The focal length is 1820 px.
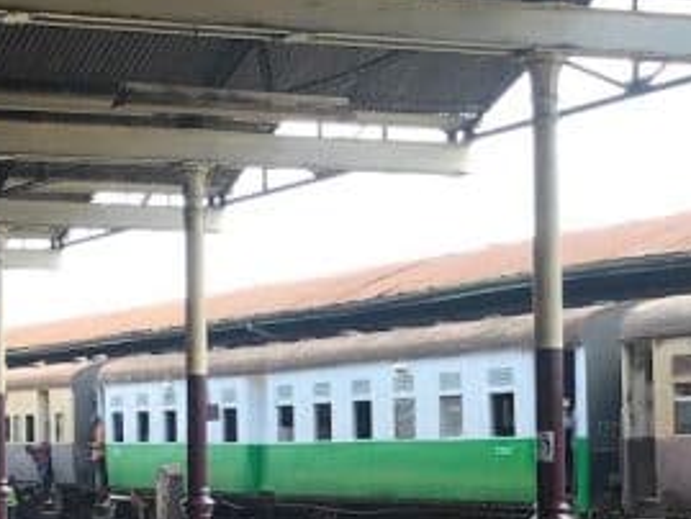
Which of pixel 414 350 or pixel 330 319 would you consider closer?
pixel 414 350

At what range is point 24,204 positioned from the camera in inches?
803

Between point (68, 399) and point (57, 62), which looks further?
point (68, 399)

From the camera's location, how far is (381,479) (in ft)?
79.0

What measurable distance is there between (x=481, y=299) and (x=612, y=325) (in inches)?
412

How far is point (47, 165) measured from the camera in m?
18.9

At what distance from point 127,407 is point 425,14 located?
19.8 metres

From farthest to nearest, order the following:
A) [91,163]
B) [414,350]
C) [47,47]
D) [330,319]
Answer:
[330,319]
[414,350]
[91,163]
[47,47]

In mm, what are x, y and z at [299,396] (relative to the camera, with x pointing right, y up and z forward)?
(-675, -1982, 26382)

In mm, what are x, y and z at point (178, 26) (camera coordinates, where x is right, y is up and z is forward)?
(-1042, 1453, 11349)

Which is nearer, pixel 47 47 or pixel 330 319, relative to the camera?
pixel 47 47

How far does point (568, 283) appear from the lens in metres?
29.2

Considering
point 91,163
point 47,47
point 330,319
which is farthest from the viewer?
point 330,319

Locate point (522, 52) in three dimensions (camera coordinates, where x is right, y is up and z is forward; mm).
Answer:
(1211, 1430, 12834)

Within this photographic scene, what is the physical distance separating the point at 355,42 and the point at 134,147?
440cm

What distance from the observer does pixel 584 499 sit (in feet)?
67.4

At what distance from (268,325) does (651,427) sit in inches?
648

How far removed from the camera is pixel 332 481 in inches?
998

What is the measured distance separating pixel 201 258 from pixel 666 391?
5168 millimetres

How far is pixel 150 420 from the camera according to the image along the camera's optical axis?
29.9 m

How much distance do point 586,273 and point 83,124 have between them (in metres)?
13.0

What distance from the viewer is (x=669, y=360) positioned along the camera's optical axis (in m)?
19.4

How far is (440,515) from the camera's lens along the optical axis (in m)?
23.6
